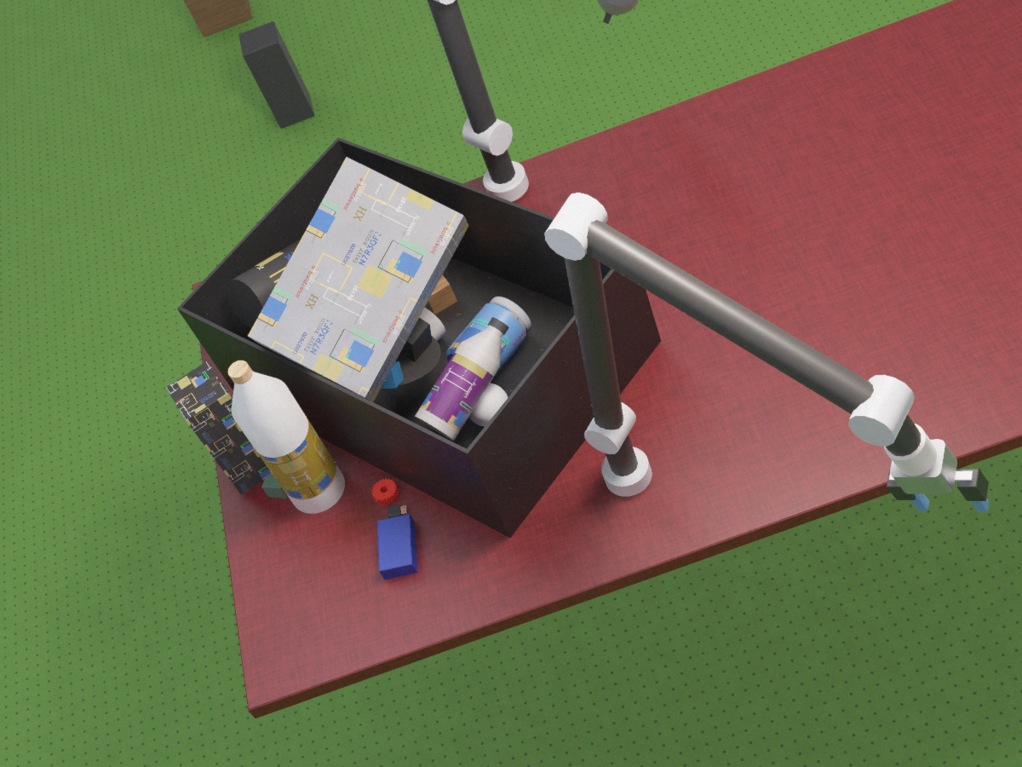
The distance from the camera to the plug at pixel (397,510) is 2.23 m.
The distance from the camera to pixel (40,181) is 4.45 m.
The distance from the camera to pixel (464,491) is 2.13 m.
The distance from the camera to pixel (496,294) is 2.45 m.
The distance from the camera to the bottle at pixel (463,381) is 2.19 m.
